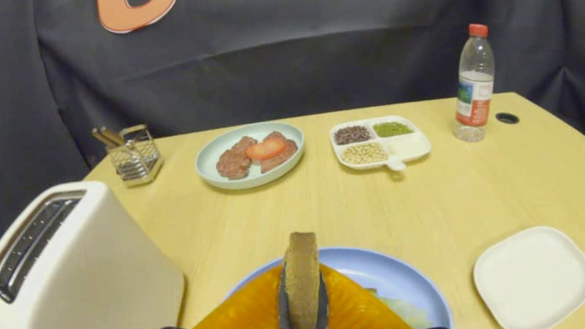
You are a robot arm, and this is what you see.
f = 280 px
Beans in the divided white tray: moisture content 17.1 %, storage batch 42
what is distance of the blue plate located at (396, 279) to the camera
I need it in cm. Digits only. 21.7
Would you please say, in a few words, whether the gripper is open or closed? Closed on a brown item.
From the camera, how far is pixel (534, 165) (cm)? Digits only. 32.3
Is pixel (342, 153) more in the foreground than pixel (400, 92)? (yes/no) yes
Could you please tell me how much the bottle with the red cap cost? I'm sorry, but the bottle's price can't be told from this photo.
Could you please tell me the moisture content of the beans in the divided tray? The moisture content of the beans is given as 17.1 %.
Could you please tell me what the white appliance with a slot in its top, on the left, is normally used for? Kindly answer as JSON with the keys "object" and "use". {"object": "toaster", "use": "toasting slices of bread"}
